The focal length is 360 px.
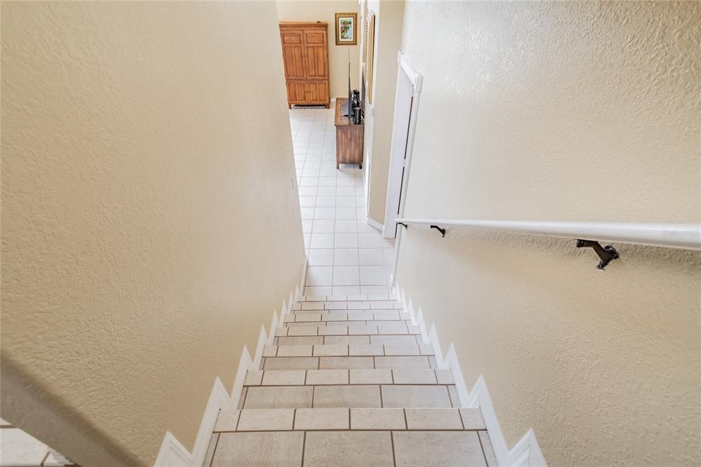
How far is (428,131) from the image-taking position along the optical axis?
236 centimetres

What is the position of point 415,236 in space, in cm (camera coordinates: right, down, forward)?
(53, 3, 293)

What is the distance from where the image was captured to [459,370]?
176 centimetres

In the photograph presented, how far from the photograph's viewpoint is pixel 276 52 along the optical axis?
271cm

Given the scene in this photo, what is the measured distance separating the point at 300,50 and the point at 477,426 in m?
8.89

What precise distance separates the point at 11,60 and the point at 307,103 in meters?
9.37

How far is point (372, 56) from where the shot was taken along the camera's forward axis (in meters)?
4.51

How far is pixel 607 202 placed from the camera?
0.76 metres

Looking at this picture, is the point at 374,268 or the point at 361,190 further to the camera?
the point at 361,190

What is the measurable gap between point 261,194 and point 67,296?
5.24 ft

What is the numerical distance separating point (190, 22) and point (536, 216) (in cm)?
128

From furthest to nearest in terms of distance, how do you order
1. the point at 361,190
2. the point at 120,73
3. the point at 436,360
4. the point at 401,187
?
the point at 361,190 → the point at 401,187 → the point at 436,360 → the point at 120,73

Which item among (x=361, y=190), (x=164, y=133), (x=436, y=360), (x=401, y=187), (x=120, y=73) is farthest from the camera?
(x=361, y=190)

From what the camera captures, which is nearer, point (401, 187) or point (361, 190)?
point (401, 187)

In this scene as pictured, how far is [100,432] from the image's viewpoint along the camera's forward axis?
80 cm

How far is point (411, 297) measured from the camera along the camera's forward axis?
306cm

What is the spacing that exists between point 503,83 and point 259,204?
1.49m

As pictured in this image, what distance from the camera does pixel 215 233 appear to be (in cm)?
147

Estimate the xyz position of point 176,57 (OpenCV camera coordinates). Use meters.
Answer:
(-0.54, -0.55, 1.11)

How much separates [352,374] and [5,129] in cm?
169

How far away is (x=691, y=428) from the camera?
596mm

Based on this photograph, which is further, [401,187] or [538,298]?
[401,187]

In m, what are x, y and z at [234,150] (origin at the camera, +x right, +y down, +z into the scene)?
(-0.56, -0.40, 1.73)
